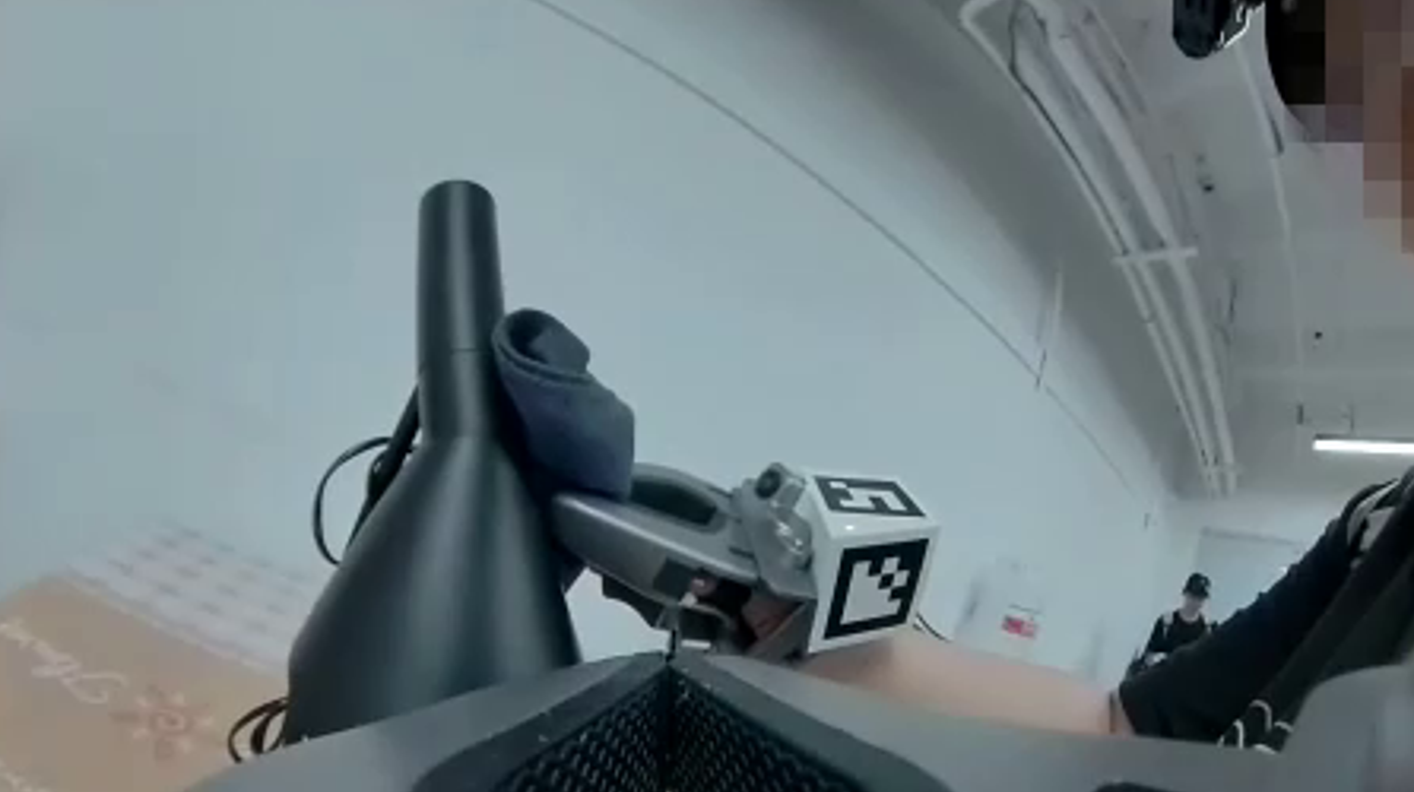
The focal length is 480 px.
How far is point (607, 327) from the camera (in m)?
1.062
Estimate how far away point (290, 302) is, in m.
0.797
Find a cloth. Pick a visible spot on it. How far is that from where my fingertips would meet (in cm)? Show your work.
Where the fingertips would meet: at (696, 634), depth ≈ 11.0 cm
Cloth: at (578, 426), depth ≈ 20.0 cm
Ahead = object depth - fingertip depth = 20.0 - 11.0 = 9.0 cm
Right of the fingertips ≈ -4.4 cm
Down from the fingertips ≈ -4.8 cm
Straight-line distance = √(ahead² + right² + down²) = √(9.0² + (-4.4)² + (-4.8)²) = 11.1 cm
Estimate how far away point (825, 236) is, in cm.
132.8
